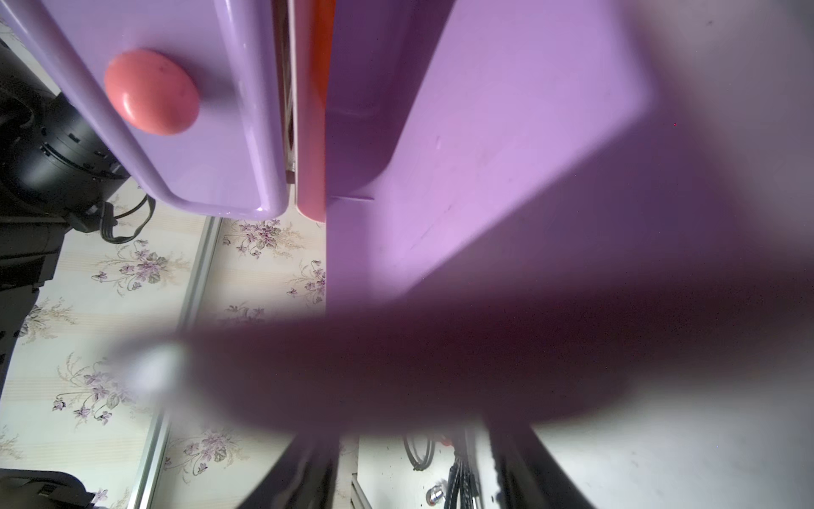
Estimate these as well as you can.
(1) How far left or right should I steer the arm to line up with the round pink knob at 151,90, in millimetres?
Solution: 82 millimetres left
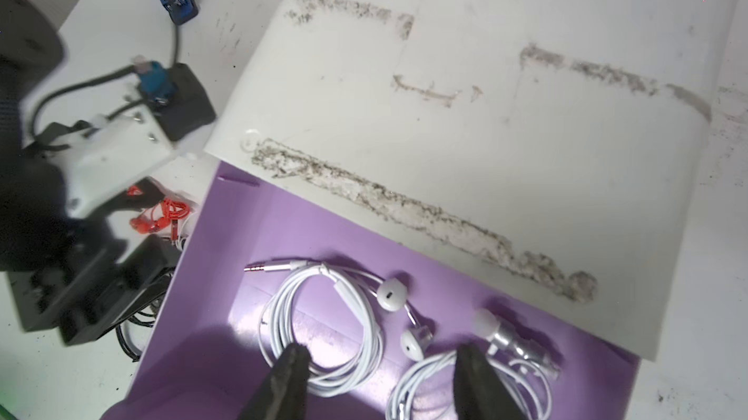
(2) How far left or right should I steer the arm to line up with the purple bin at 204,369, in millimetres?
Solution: 97 millimetres left
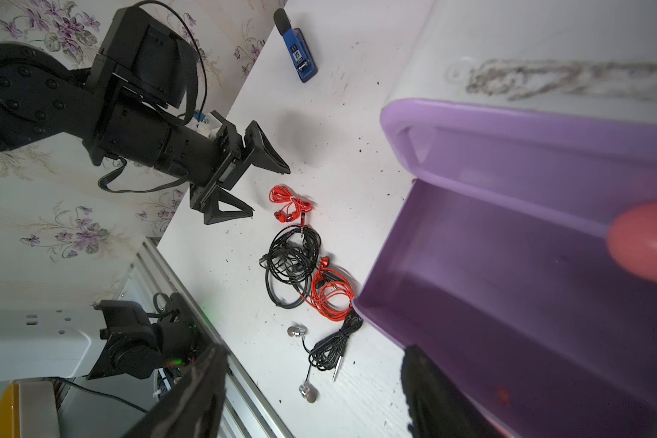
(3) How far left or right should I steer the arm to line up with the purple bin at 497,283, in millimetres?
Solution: 136 millimetres right
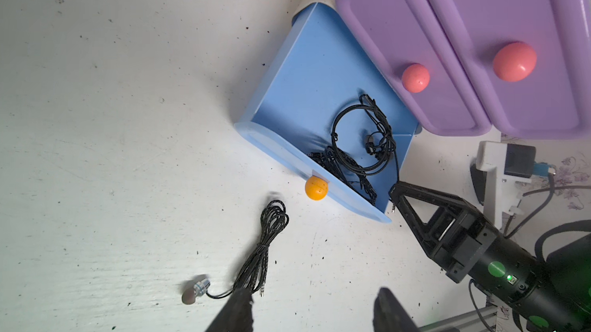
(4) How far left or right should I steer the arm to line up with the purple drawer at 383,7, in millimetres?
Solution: 50 millimetres right
